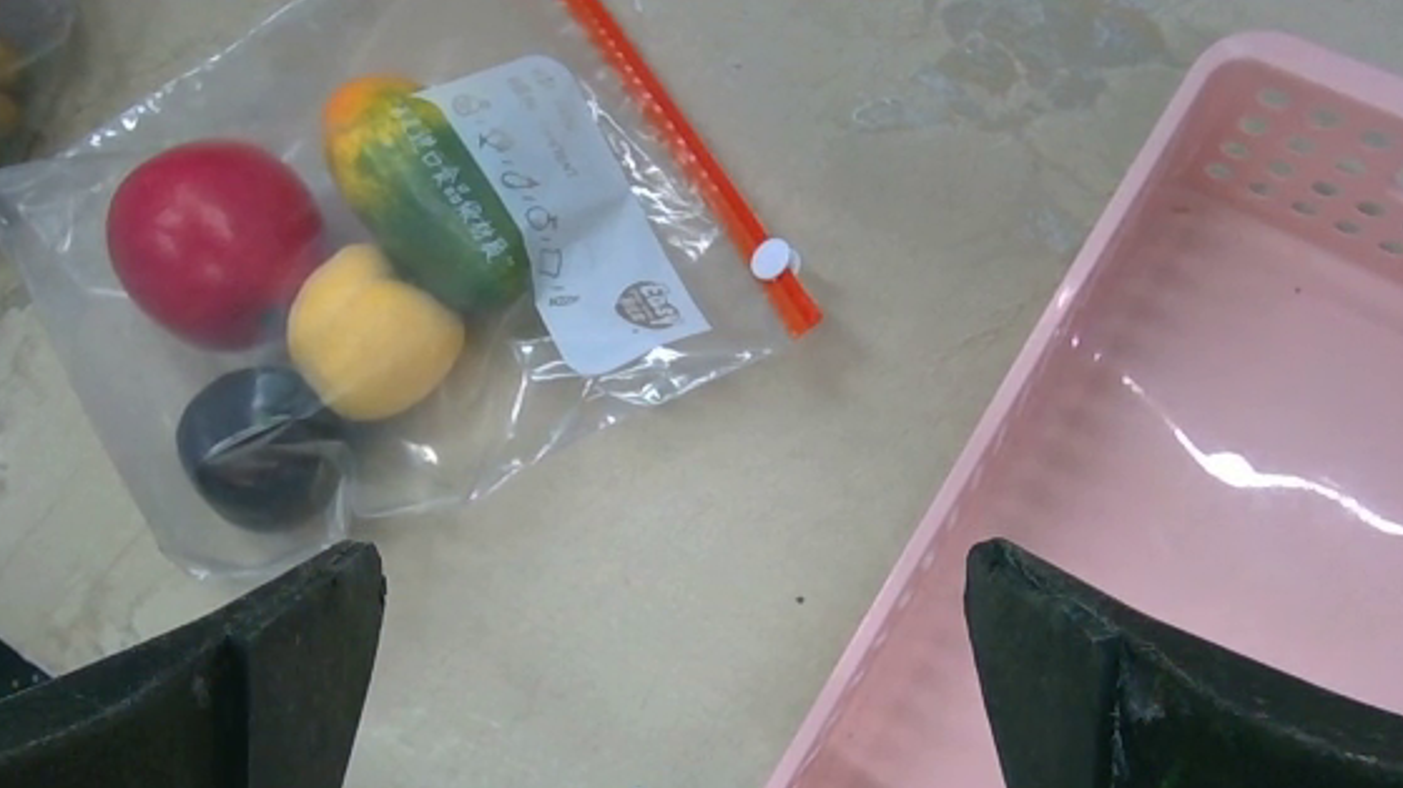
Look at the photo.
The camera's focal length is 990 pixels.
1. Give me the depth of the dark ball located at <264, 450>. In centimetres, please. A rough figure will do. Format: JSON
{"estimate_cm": 36}
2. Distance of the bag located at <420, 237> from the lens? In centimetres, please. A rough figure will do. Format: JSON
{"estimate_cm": 35}
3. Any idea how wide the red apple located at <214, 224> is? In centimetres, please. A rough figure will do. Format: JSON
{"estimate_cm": 7}
